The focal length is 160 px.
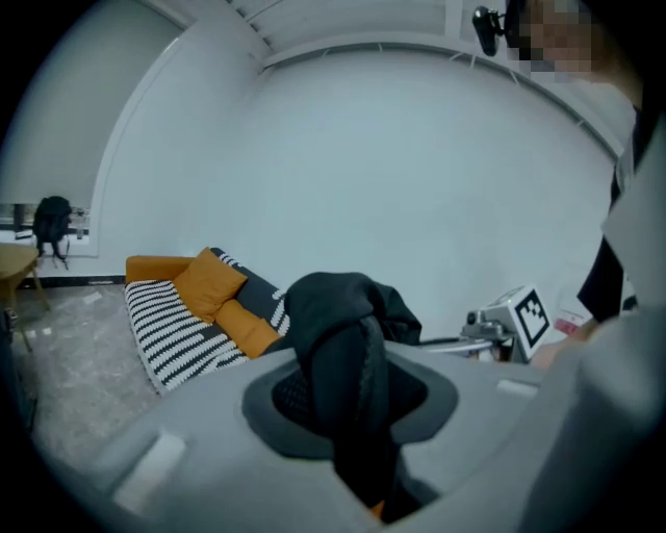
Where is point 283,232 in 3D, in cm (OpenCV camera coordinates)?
(-31.7, -18.9, 87.4)

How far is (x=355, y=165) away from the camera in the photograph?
0.745 metres

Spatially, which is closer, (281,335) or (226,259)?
(281,335)

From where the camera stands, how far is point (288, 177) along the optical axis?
34.14 inches

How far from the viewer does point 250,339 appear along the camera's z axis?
0.659m

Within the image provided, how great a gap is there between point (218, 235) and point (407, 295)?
1365mm

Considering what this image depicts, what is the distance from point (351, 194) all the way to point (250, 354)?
3.017 ft

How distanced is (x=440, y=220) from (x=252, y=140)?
1.453 m

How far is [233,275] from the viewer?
2.746 feet

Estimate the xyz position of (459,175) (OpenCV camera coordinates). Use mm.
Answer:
(586, -435, 588)

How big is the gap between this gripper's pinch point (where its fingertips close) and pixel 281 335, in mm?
732

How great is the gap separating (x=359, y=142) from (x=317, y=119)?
0.385 m

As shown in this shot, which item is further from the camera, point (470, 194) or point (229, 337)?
point (229, 337)

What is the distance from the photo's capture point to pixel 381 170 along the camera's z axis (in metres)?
0.706

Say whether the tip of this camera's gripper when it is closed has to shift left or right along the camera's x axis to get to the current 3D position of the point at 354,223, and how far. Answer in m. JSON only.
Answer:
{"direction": "right", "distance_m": 0.071}

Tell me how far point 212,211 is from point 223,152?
0.595 meters

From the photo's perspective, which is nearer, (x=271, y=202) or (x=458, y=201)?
(x=458, y=201)

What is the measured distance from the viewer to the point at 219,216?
1052mm

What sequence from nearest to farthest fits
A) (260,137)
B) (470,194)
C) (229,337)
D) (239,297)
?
(470,194) → (229,337) → (239,297) → (260,137)

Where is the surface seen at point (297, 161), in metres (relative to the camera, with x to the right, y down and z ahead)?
(-0.253, -0.636, 0.850)

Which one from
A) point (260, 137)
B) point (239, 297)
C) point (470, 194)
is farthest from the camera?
point (260, 137)

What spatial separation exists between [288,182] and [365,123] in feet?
1.898

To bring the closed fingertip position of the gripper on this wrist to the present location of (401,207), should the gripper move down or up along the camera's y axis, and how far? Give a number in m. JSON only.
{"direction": "up", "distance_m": 0.322}

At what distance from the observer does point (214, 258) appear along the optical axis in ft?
3.001

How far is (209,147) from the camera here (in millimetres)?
1089

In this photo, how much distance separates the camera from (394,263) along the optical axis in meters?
0.692

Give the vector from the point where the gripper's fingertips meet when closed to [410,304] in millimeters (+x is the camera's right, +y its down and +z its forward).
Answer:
(320, 126, 556)
